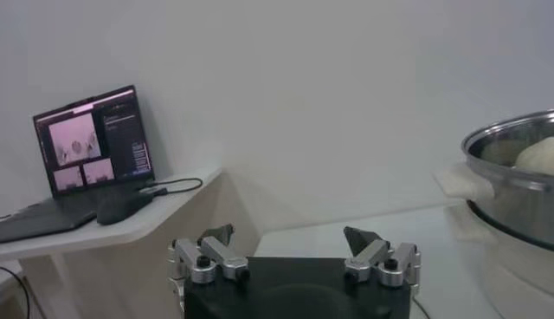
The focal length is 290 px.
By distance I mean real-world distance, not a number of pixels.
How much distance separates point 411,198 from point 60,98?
976 mm

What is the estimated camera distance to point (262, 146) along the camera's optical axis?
713 mm

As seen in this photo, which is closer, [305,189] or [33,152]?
[305,189]

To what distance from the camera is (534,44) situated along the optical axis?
550 mm

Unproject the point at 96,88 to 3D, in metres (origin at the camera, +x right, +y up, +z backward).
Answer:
(-0.494, 0.195, -0.766)

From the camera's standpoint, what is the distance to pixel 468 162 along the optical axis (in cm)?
34.4

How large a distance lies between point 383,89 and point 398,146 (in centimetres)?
13.2

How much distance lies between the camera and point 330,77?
0.64 m

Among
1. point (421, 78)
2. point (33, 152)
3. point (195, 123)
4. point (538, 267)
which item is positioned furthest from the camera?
point (33, 152)

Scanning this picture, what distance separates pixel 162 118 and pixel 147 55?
6.24 inches

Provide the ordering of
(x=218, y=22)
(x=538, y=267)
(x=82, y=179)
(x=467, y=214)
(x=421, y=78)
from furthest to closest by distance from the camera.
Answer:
(x=82, y=179), (x=218, y=22), (x=421, y=78), (x=467, y=214), (x=538, y=267)

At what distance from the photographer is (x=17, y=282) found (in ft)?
3.17

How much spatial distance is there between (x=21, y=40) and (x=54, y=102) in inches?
7.11

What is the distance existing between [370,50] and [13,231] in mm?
831

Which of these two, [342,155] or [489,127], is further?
[342,155]

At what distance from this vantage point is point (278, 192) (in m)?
0.73

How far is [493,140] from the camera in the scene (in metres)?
0.40

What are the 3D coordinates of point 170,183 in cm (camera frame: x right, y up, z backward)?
(-25.8, -5.4, -67.7)

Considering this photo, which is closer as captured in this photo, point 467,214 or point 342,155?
point 467,214

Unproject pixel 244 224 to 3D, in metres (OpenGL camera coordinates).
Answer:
(-0.092, -0.171, -0.775)

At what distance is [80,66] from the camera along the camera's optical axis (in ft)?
2.49

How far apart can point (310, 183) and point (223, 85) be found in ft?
1.05

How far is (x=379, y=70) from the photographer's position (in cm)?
62.0
